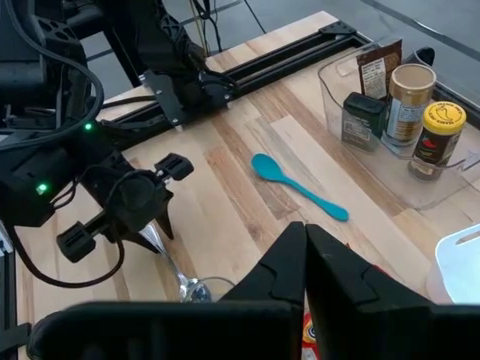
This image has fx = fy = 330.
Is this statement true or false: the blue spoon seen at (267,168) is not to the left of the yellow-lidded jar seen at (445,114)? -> False.
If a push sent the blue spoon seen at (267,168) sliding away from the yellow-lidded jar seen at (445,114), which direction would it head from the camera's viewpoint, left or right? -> Left.
